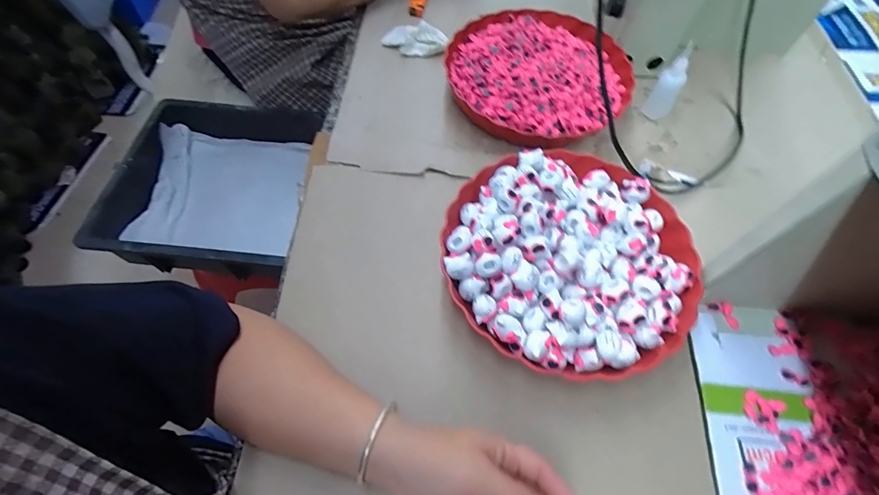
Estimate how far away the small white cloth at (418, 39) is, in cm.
62.7
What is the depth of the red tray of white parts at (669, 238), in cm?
41.4
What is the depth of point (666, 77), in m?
0.532
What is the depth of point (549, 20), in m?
0.540
